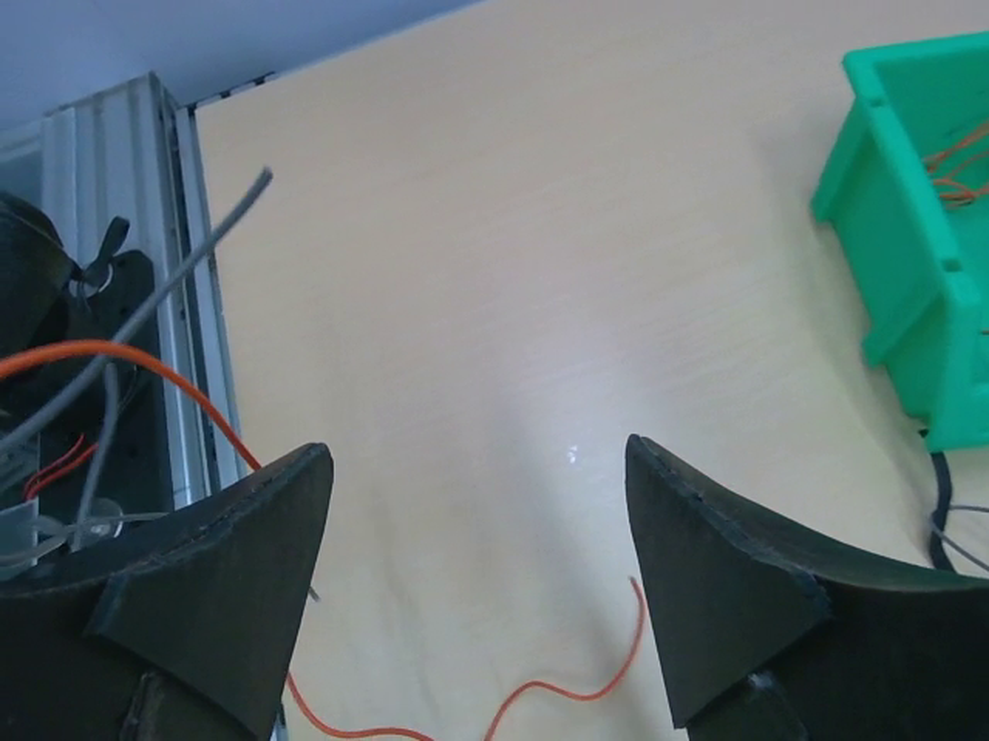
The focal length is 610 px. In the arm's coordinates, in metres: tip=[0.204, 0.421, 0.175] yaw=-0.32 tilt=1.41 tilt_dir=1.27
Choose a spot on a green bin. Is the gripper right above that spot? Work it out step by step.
Green bin: pixel (910, 201)
Going straight down, the gripper lands at: (533, 581)
Error right in the image ~ 0.162 m
Error up in the image ~ 0.119 m
Image right, in the arm's axes = (cos(yaw), sin(yaw)) = (cos(-0.32), sin(-0.32)) = (0.949, -0.315)
Image up, in the arm's axes = (-sin(yaw), cos(yaw)) = (0.315, 0.949)
Move = error right * image right + error up * image up = 0.162 * (0.949, -0.315) + 0.119 * (0.315, 0.949) = (0.191, 0.062) m
New position = tip + move = (0.204, 0.421) + (0.191, 0.062) = (0.395, 0.483) m
Length of the move = sqrt(0.191**2 + 0.062**2) = 0.201 m
Lined up (within 0.02 m)? 0.201 >= 0.02, so no
